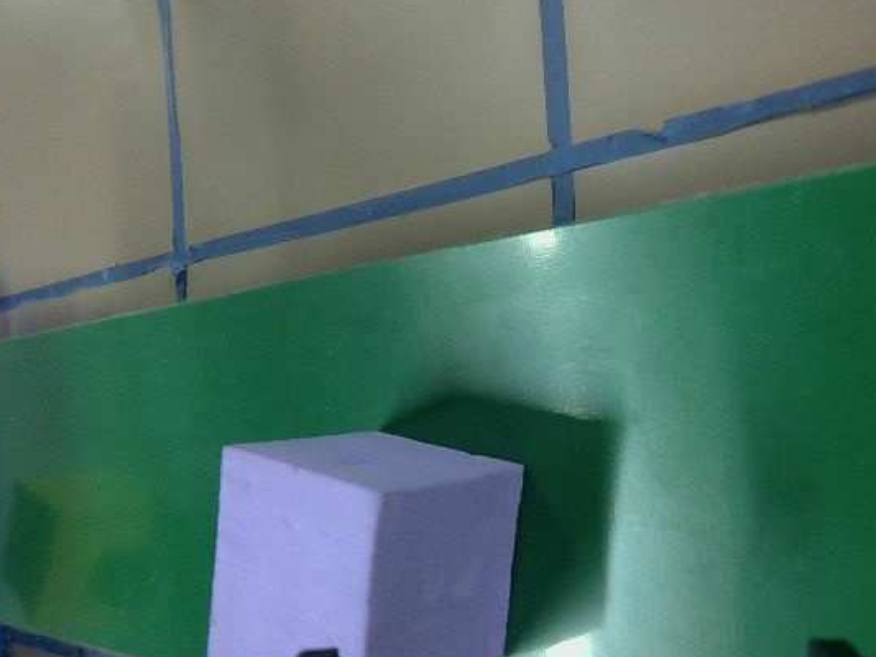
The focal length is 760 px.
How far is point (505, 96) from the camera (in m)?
0.302
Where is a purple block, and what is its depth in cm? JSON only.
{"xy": [365, 542], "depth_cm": 17.5}
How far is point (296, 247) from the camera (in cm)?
37.2
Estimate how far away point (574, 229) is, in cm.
21.1
